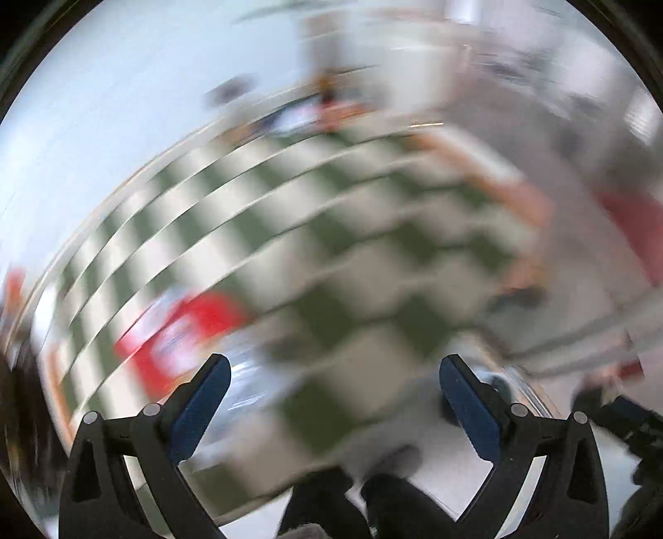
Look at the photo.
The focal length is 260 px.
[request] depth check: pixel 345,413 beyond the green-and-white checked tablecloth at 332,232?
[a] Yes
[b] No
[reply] [b] No
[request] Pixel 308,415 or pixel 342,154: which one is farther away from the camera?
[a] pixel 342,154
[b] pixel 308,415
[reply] [a] pixel 342,154
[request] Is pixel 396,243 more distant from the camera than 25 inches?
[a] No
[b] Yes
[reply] [a] No
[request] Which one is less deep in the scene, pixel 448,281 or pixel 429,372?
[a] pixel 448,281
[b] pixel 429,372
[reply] [b] pixel 429,372
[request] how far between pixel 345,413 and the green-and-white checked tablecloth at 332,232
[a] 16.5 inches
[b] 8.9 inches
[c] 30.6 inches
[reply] [b] 8.9 inches
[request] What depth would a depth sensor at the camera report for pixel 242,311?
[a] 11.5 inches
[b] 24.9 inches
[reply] [a] 11.5 inches
